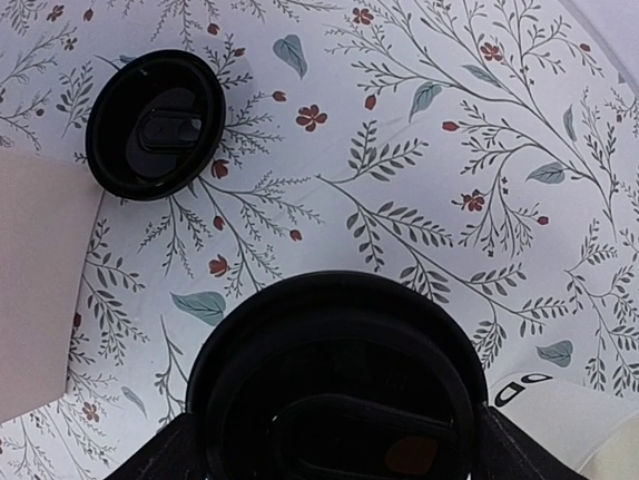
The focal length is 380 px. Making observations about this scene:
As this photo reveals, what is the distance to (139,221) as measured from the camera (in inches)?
8.25

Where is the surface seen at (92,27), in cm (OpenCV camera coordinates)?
(-16.9, -15.6, 21.6)

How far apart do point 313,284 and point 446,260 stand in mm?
136

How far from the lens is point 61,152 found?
211 mm

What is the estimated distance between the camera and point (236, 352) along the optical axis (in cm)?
8.8

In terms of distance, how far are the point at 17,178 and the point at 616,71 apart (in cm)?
40.1

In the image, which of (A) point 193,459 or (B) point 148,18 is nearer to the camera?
(A) point 193,459

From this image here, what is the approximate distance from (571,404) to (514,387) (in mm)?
50

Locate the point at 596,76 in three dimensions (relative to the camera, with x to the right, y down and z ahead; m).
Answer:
(0.211, -0.126, 0.218)

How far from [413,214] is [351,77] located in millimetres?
91

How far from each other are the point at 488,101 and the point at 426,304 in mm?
178

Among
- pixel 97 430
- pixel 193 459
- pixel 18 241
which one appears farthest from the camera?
pixel 97 430

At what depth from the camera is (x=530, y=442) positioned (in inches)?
2.62

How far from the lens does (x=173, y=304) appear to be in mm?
207

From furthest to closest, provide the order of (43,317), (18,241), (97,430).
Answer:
(97,430)
(43,317)
(18,241)

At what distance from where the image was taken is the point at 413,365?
86mm

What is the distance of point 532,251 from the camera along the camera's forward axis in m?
0.211

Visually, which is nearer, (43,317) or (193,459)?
(193,459)

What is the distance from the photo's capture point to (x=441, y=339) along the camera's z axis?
89mm

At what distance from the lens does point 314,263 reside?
20.9 cm

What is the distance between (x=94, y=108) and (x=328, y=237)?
0.535 feet

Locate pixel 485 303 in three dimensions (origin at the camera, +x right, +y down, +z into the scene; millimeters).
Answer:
(99, 38, 209)

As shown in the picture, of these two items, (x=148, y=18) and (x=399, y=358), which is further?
(x=148, y=18)
